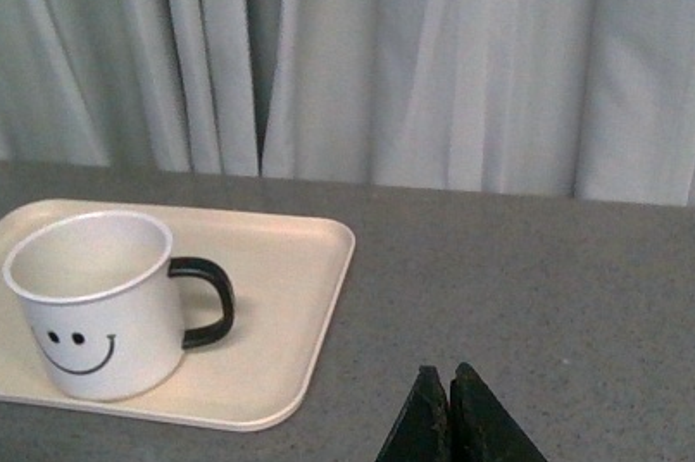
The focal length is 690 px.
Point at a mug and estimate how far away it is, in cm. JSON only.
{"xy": [90, 276], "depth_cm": 45.6}
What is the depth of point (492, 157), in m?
0.631
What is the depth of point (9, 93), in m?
0.701
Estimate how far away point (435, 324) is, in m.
0.488
